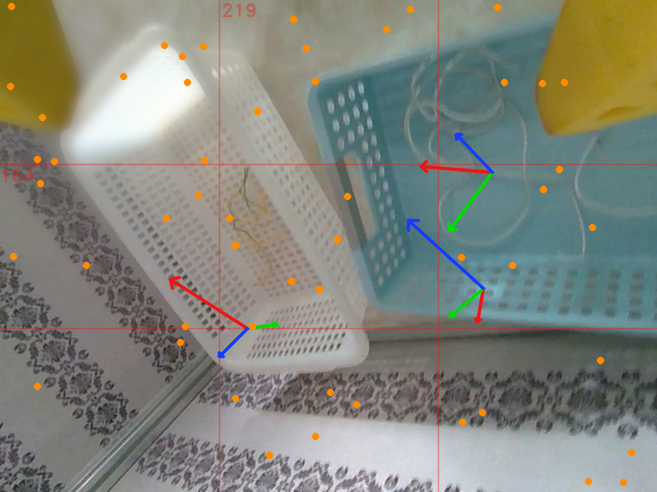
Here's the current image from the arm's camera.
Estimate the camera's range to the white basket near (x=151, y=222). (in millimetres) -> 568 millimeters from the camera.
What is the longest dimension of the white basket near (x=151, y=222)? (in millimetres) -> About 353 millimeters.
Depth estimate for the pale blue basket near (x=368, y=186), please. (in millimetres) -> I'd estimate 400 millimeters.
